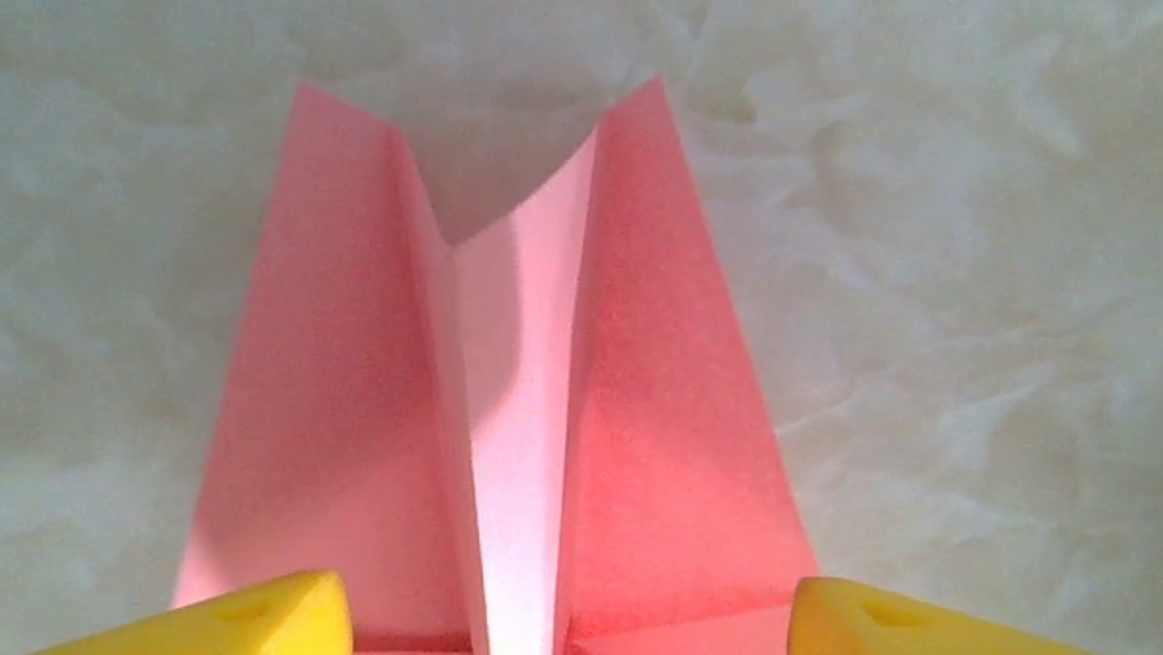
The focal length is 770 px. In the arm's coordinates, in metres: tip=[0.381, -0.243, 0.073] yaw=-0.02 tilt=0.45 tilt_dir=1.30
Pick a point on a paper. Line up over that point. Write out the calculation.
Paper: pixel (562, 644)
Going straight down, the gripper lands at: (541, 525)
Error right in the picture ≈ 0.006 m
Error up in the picture ≈ -0.026 m
Picture right, in the arm's axes = (cos(yaw), sin(yaw)) = (cos(-0.02), sin(-0.02)) = (1.000, -0.020)
Picture up, in the arm's axes = (-sin(yaw), cos(yaw)) = (0.020, 1.000)
Move = error right · picture right + error up · picture up = 0.006 · (1.000, -0.020) + (-0.026) · (0.020, 1.000) = (0.005, -0.026) m
Target = tip + move = (0.381, -0.243) + (0.005, -0.026) = (0.386, -0.269) m
Length of the move = √(0.005² + (-0.026)²) = 0.026 m
Lined up before moving (within 0.02 m)? 0.026 ≥ 0.02, so no
